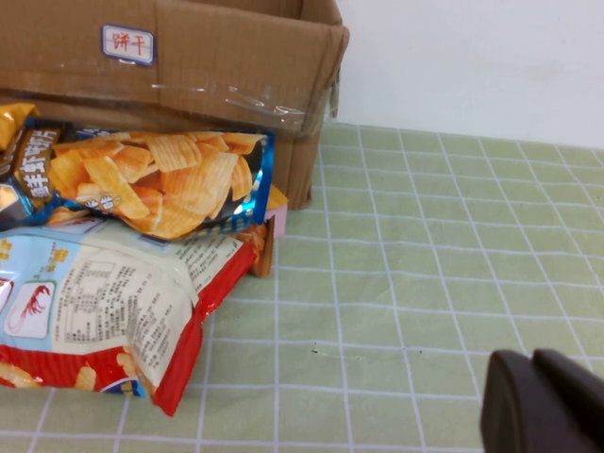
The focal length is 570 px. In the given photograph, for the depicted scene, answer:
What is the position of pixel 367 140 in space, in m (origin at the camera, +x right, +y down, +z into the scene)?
(0.079, -0.117, 0.678)

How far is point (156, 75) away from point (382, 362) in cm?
27.6

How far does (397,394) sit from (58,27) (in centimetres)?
35.7

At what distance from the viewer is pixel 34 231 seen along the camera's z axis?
1.242 ft

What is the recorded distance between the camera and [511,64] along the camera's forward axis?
646mm

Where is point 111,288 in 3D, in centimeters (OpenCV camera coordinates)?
(-11.4, 3.0, 34.8)

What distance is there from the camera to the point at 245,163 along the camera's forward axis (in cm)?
40.6

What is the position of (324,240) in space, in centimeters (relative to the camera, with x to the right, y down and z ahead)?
(2.1, 0.1, 52.3)

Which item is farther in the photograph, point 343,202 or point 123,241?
point 343,202

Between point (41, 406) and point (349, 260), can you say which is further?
point (349, 260)

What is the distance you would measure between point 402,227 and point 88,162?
0.298m

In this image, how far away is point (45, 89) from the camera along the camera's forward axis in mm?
449

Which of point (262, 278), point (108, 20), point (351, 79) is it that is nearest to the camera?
point (108, 20)

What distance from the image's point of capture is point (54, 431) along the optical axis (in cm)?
34.7

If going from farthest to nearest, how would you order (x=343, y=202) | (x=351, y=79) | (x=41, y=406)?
(x=351, y=79)
(x=343, y=202)
(x=41, y=406)

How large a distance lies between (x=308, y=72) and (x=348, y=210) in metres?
0.168

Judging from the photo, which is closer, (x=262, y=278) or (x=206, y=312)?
(x=206, y=312)

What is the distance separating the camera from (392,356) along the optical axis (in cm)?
43.1

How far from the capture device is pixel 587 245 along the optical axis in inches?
22.73

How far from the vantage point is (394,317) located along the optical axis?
1.515 ft

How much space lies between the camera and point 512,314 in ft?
1.591

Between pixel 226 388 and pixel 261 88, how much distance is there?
0.226 metres

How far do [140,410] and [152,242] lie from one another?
10.8 centimetres
